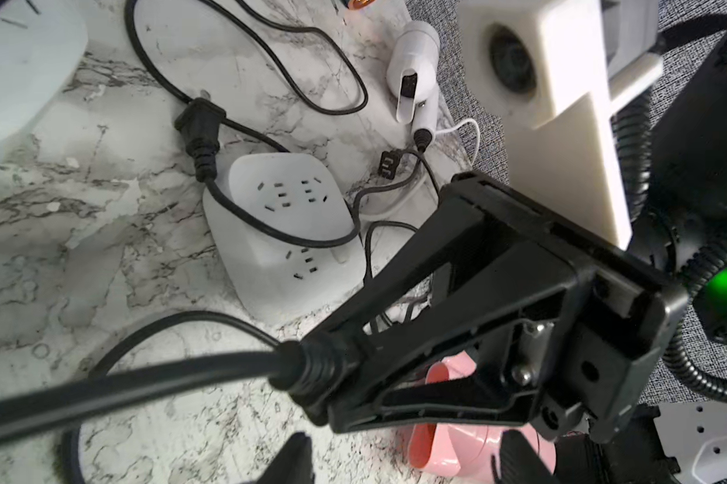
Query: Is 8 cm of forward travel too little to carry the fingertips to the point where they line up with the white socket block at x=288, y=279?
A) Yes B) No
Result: A) Yes
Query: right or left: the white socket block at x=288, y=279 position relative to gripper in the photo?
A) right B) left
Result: B) left
